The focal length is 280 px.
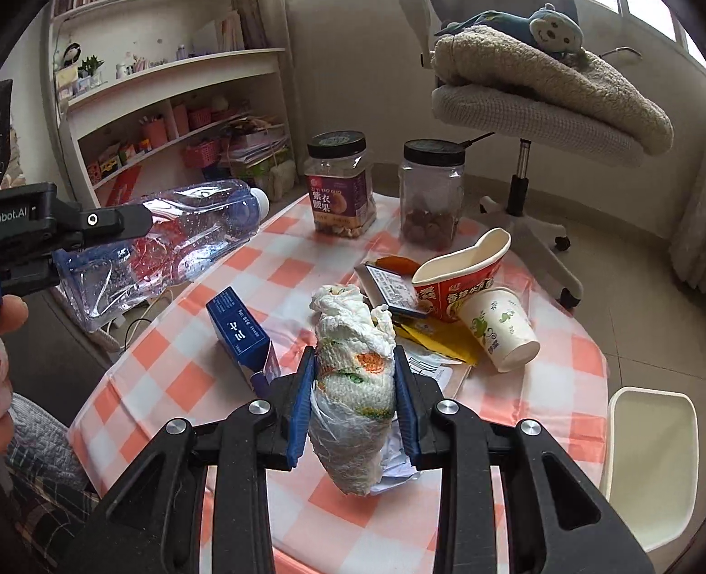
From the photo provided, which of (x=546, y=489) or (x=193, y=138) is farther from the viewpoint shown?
(x=193, y=138)

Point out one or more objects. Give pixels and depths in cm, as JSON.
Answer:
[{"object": "soft wad", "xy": [353, 380], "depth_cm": 9.9}]

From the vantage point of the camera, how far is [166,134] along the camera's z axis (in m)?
0.887

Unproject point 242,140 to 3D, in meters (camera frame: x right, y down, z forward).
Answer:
(-0.498, -0.656, 1.059)

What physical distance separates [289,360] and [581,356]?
1.187ft

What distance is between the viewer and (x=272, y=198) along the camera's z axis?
1.274 m

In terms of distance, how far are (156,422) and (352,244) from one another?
396mm

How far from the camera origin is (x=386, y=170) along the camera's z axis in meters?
1.289

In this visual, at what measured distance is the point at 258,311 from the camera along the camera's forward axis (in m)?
0.370

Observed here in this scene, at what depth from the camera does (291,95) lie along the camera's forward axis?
3.605 ft

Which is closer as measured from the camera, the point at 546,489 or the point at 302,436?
the point at 546,489

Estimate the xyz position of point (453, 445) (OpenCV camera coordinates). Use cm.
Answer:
(2.6, 4.1, 6.1)

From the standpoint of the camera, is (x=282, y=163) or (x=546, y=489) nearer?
(x=546, y=489)

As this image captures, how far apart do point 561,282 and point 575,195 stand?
0.662m

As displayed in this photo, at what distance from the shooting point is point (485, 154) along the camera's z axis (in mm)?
1039

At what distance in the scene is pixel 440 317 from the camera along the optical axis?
31.7 cm

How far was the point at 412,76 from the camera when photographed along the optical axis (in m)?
0.927

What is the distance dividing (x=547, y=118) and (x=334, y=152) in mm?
354
